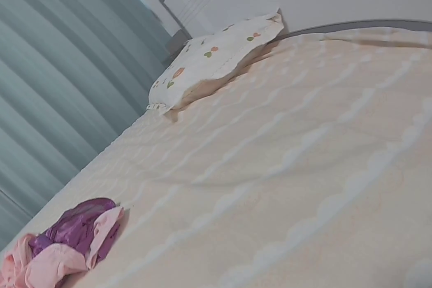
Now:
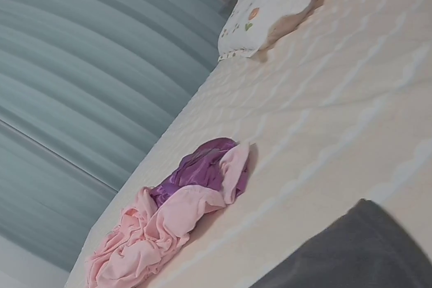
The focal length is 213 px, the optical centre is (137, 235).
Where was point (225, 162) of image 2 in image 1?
[98, 224]
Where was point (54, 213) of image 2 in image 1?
out of view
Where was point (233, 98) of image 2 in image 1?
[137, 153]
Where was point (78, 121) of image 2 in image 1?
[5, 139]
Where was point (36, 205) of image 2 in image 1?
out of view
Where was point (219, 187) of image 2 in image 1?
[85, 249]
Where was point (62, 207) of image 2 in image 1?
out of view
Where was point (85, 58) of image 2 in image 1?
[25, 78]
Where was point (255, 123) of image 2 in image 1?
[138, 187]
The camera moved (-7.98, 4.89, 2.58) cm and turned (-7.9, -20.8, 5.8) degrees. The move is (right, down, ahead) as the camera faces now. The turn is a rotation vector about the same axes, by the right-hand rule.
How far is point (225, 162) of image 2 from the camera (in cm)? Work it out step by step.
Match in image 1: (98, 224)
Lens distortion: too large to triangulate
Depth by eye: about 30.5 cm
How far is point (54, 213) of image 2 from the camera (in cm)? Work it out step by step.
Match in image 1: out of view, so can't triangulate
Depth by eye: about 220.3 cm
